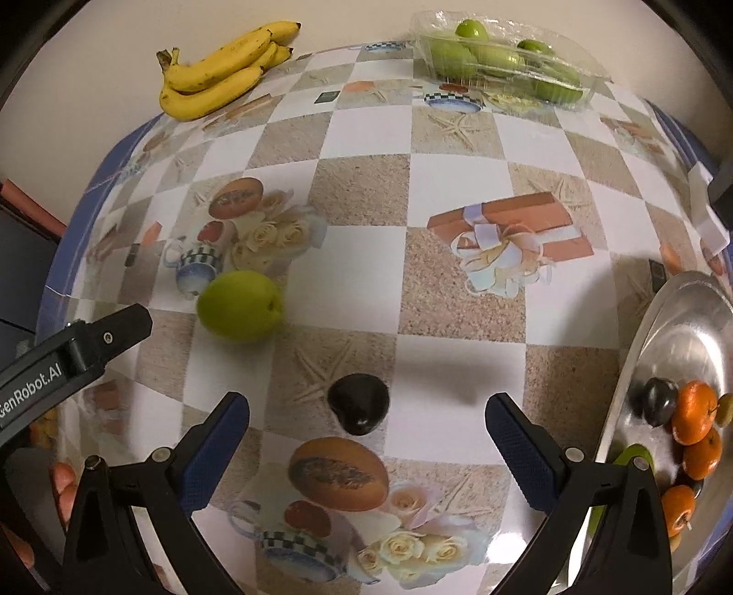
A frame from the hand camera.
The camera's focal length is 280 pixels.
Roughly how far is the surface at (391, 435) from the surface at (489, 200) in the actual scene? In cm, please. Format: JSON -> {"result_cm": 14.1}
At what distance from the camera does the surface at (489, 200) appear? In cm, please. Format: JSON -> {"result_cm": 14.5}
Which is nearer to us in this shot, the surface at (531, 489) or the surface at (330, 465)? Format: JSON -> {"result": "surface at (531, 489)"}
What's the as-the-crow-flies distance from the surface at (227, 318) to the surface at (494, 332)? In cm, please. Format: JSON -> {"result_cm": 12.9}
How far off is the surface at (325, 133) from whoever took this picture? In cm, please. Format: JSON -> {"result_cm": 18.5}
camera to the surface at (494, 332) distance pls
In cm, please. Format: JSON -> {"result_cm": 12.7}
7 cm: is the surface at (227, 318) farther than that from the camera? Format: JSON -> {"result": true}
